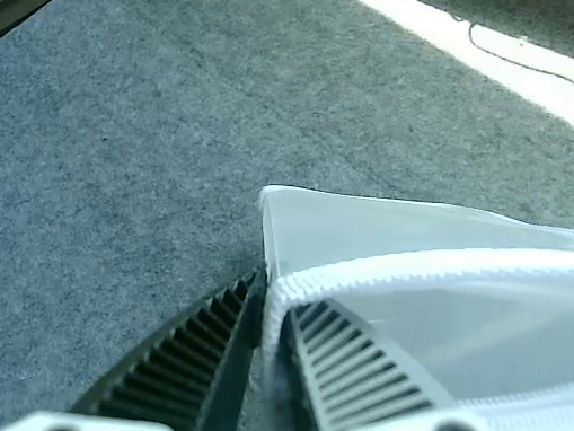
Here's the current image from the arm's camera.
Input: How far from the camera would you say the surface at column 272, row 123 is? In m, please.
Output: 0.377 meters.
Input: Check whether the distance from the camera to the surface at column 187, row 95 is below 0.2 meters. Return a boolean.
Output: False
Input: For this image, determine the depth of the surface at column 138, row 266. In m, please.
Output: 0.333 meters.
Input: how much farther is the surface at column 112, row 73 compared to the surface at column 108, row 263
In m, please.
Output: 0.073 meters.
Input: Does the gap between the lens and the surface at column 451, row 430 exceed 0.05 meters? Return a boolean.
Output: True
